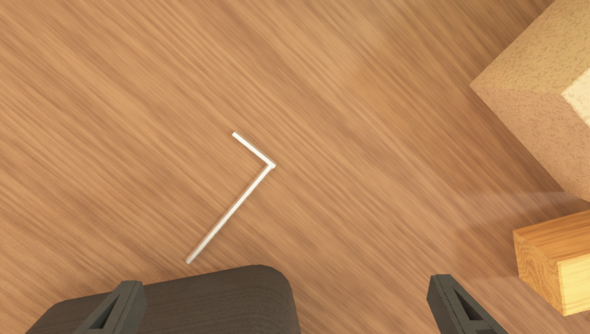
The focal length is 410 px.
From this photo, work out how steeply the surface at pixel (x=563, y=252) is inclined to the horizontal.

90°.

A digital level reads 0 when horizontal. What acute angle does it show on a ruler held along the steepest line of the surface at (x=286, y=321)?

90°.

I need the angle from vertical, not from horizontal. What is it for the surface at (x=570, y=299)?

90°.

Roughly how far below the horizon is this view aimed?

76°.

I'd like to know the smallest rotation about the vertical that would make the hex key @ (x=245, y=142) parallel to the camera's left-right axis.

50°.

